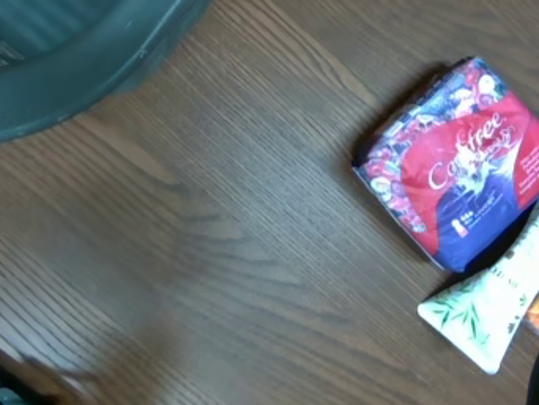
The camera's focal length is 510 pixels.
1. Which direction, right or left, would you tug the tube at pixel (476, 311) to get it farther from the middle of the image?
right
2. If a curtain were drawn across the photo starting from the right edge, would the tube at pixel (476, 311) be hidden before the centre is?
yes
